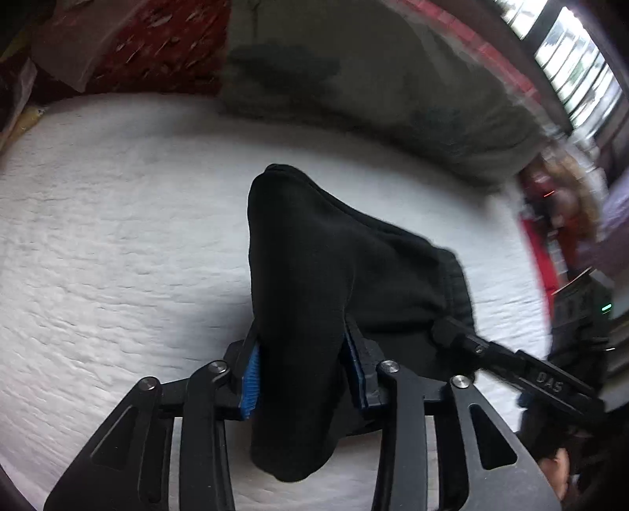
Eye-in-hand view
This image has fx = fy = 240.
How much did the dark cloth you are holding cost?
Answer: Can't tell from the photo.
What is the direct line distance between the folded black fleece pants near [315, 275] and the surface at [408, 284]?
Answer: roughly 7.8 centimeters
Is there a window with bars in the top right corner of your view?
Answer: Yes, a barred window is in the top right corner.
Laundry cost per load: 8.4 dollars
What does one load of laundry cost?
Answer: 8.4 dollars.
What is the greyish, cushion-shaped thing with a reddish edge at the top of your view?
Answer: A pillow.
